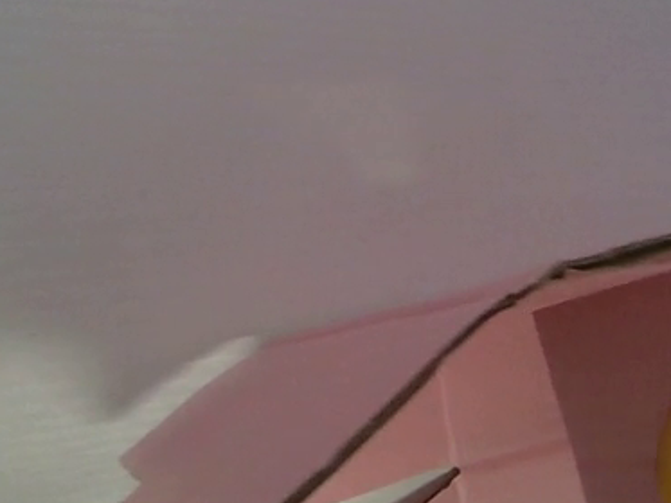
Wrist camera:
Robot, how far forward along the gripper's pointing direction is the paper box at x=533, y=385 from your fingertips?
7.5 cm
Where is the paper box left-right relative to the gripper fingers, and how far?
5.7 cm to the right
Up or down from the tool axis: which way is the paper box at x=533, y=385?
down
